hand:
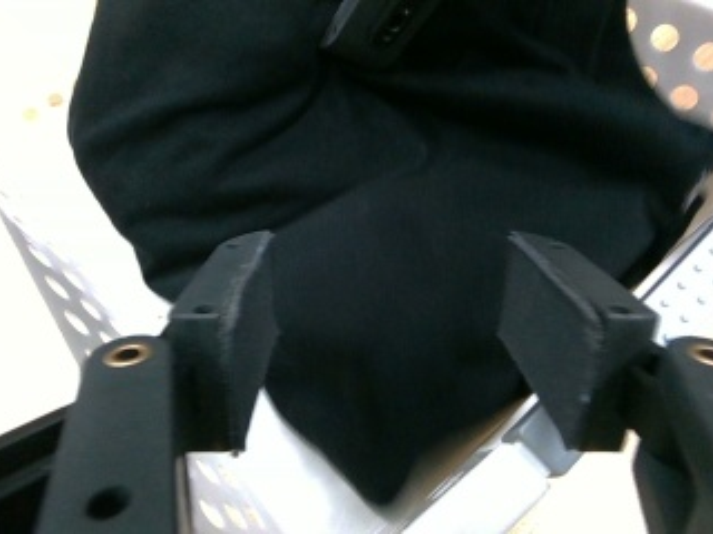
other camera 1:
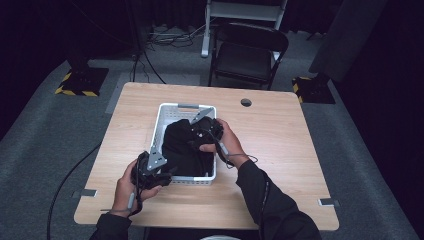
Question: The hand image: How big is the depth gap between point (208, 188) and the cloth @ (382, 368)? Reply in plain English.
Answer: Point (208, 188) sits deeper in the scene than the cloth @ (382, 368), by 0.025 m.

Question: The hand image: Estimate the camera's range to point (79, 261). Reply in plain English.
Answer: The distance from the camera to point (79, 261) is 0.205 m.

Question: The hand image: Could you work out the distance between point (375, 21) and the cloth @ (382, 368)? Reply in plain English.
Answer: distance from point (375, 21) to the cloth @ (382, 368) is roughly 0.104 m

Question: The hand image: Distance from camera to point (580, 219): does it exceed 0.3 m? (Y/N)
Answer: N.

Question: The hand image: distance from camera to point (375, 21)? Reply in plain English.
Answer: The estimated depth of point (375, 21) from the camera is 0.142 m.

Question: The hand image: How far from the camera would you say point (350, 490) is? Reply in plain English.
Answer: From where the picture was taken, point (350, 490) is about 0.155 m away.

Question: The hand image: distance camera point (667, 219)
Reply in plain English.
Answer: Seen from the camera, point (667, 219) lies at a depth of 0.164 m.

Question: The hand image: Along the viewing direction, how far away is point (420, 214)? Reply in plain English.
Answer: Point (420, 214) is at a depth of 0.166 m.

